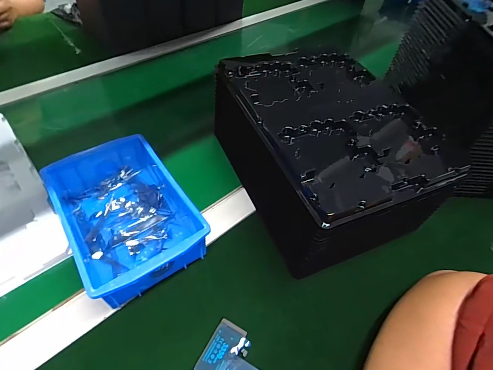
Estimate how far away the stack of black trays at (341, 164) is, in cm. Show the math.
Edges: (261, 53), (370, 250)
Actual span ≈ 31.8 cm
Span in pixels = √((370 − 261)² + (250 − 53)²) = 225 px
Focal length ≈ 300 px
Distance = focal length × actual span ÷ span in pixels = 300 × 31.8 ÷ 225 = 42.4 cm
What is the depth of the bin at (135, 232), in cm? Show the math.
Edges: (95, 146), (155, 285)
Actual span ≈ 18.6 cm
Span in pixels = √((155 − 95)² + (285 − 146)²) = 151 px
Distance = focal length × actual span ÷ span in pixels = 300 × 18.6 ÷ 151 = 37.0 cm
